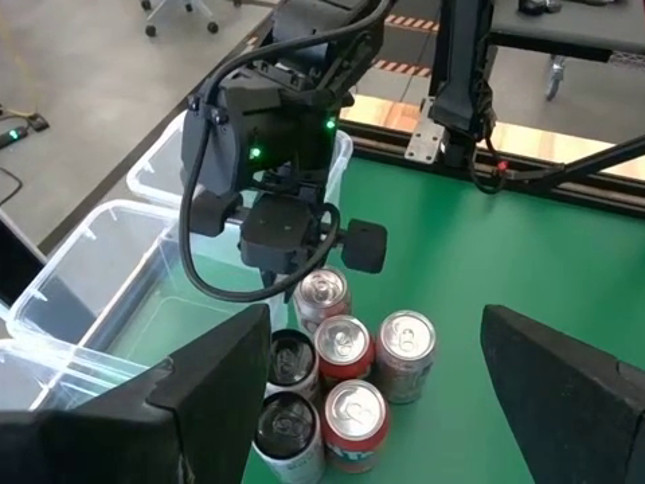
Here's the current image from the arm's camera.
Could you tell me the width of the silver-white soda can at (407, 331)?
5.5 centimeters

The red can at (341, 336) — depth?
42.7 centimeters

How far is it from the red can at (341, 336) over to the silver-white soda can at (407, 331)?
6.6 centimeters

